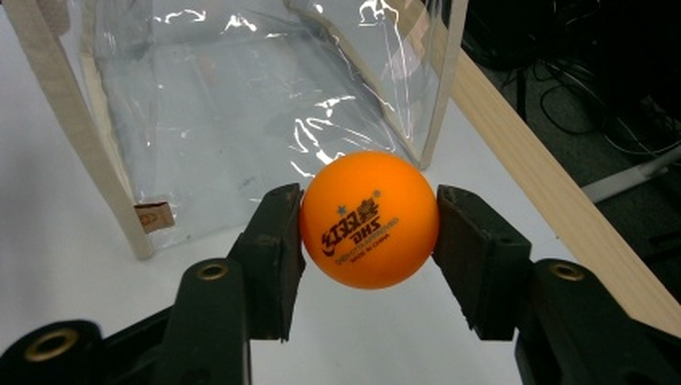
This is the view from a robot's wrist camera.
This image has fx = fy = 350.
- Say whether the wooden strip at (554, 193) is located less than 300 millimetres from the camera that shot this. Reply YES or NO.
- NO
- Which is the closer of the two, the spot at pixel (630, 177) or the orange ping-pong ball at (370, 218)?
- the orange ping-pong ball at (370, 218)
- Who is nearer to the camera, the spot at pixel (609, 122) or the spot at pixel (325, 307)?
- the spot at pixel (325, 307)
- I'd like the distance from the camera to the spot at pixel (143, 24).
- 329 millimetres
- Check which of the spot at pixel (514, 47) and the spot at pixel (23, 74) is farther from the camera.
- the spot at pixel (514, 47)
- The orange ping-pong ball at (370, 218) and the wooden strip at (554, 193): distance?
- 368 millimetres
